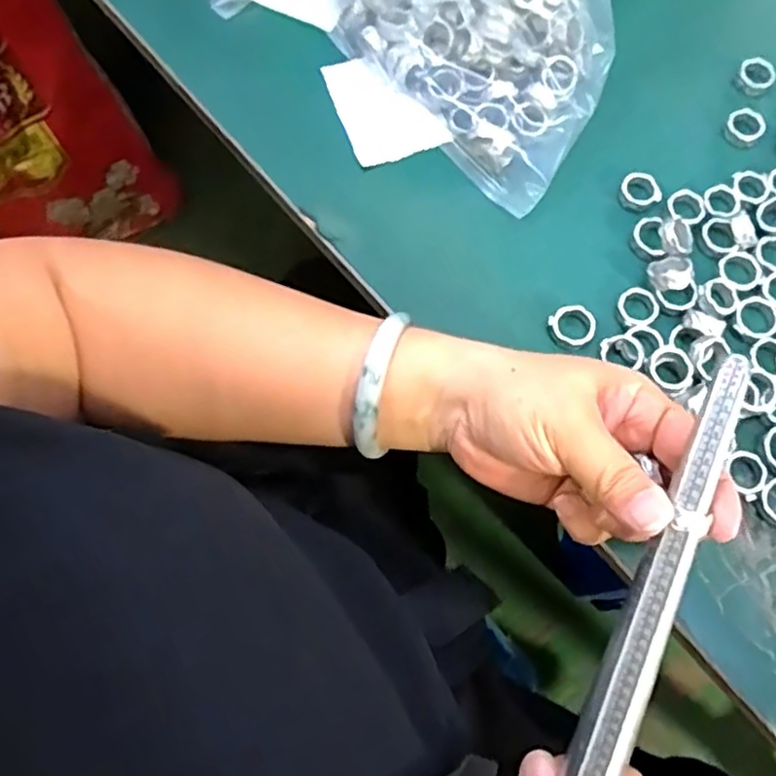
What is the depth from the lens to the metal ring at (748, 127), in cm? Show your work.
Edges: (725, 127), (766, 127)
True size parallel to the image plane ≈ 2.4 cm
Size in the image = 766 - 725 = 41 px
Focal length ≈ 670 px
Depth = focal length · true size / size in the image = 670 · 2.4 / 41 = 39.2 cm
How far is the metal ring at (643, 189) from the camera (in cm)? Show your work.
Edges: (618, 193), (662, 193)
True size parallel to the image plane ≈ 2.4 cm
Size in the image = 662 - 618 = 44 px
Depth = focal length · true size / size in the image = 670 · 2.4 / 44 = 36.5 cm
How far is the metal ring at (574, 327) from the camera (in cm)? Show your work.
Edges: (547, 327), (596, 327)
True size parallel to the image plane ≈ 2.5 cm
Size in the image = 596 - 547 = 49 px
Depth = focal length · true size / size in the image = 670 · 2.5 / 49 = 34.2 cm
